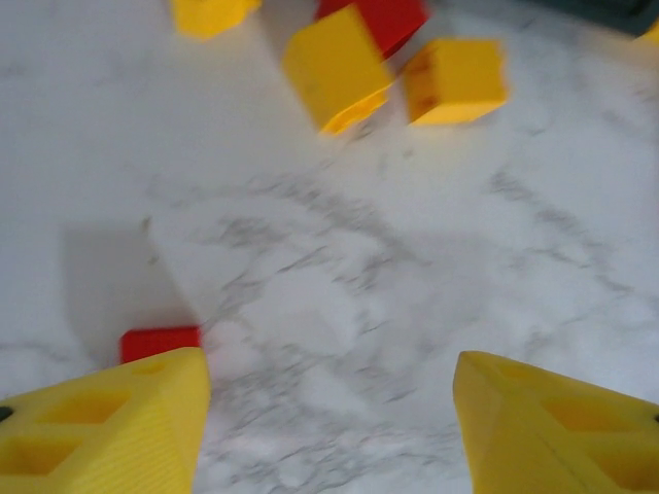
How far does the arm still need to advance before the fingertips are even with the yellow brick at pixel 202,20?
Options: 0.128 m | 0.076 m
0.128 m
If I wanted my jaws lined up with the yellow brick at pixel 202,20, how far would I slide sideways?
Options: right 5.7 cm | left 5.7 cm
left 5.7 cm
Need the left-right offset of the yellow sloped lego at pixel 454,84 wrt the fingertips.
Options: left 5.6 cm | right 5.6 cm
right 5.6 cm
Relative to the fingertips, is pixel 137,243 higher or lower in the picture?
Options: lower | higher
higher
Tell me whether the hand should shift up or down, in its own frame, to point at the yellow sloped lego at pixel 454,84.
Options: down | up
up
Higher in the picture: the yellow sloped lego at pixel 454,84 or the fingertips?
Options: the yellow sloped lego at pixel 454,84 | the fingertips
the yellow sloped lego at pixel 454,84
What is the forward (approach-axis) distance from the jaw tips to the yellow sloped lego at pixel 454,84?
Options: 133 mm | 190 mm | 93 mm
133 mm
